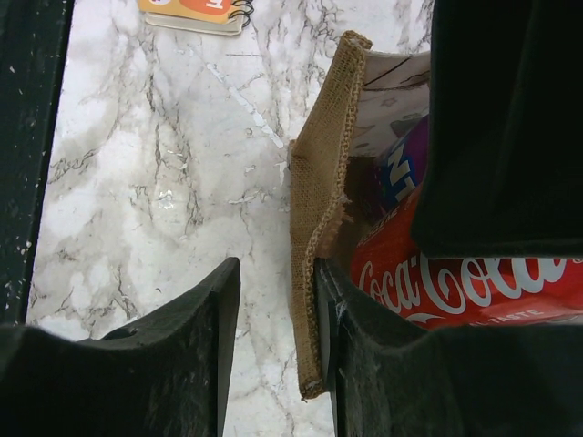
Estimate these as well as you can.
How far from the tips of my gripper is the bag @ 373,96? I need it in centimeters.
9.0 centimeters.
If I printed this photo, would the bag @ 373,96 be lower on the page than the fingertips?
No.
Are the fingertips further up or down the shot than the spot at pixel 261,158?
Down.
